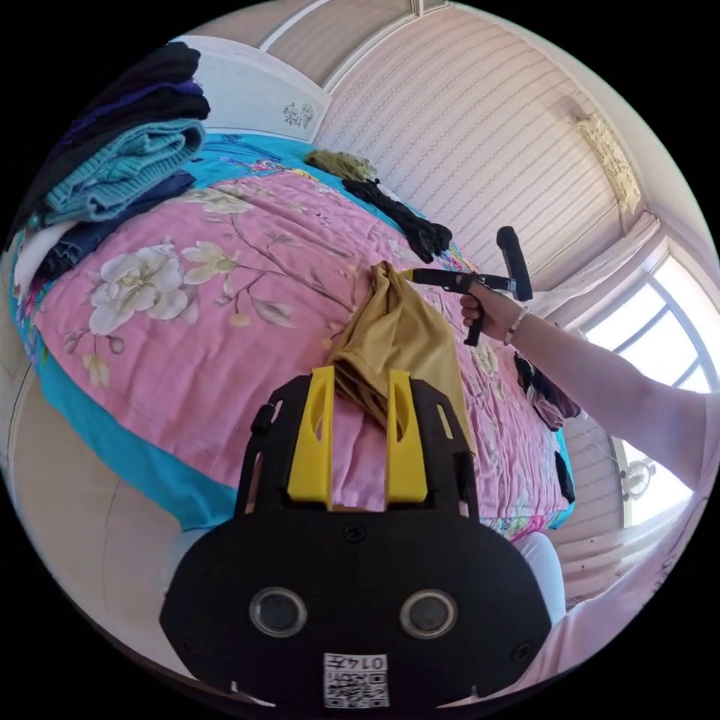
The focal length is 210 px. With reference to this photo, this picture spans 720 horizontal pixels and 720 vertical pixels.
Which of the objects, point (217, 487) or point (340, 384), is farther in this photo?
point (340, 384)

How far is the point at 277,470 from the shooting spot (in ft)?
0.213

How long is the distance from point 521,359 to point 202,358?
3.106ft

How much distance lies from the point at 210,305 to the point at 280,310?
0.071 metres

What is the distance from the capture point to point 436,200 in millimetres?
1335

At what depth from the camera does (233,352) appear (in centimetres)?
16.0

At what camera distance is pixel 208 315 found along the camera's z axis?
0.156m

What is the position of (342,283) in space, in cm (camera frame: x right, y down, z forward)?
(-2.9, -11.5, 28.0)

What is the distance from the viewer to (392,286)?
30.5cm

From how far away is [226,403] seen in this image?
0.142m

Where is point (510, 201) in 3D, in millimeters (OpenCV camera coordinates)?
(1214, -1361, 1150)

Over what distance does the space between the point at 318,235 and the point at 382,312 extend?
0.669ft

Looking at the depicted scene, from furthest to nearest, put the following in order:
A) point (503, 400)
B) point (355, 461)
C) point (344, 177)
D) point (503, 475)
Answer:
point (344, 177) → point (503, 400) → point (503, 475) → point (355, 461)

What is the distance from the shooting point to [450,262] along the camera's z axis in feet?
3.011

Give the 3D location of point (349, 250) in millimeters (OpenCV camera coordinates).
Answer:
(-26, -213, 354)

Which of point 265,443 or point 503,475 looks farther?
point 503,475

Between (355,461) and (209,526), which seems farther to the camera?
(355,461)

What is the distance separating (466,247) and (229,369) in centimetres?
206.0

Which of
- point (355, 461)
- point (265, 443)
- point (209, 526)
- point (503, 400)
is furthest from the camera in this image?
point (503, 400)

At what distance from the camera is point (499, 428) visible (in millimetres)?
369

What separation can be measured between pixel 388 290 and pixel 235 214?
27.0cm

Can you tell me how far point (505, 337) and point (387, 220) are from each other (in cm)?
66.8

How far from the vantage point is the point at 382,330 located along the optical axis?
250mm
